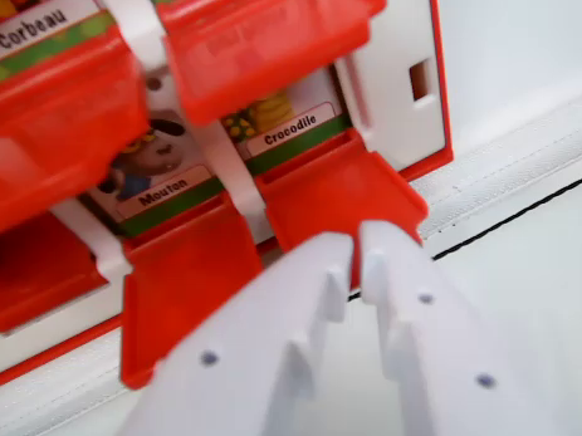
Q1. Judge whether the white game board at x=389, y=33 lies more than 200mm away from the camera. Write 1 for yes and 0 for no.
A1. 0

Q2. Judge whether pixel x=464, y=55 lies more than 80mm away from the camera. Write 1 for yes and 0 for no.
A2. 1

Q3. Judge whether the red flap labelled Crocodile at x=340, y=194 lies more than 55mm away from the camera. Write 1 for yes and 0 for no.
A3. 1

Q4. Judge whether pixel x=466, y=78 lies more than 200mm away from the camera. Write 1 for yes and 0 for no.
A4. 0

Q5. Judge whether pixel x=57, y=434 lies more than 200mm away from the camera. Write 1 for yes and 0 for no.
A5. 0

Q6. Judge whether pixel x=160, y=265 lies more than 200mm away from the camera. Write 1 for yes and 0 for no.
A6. 0

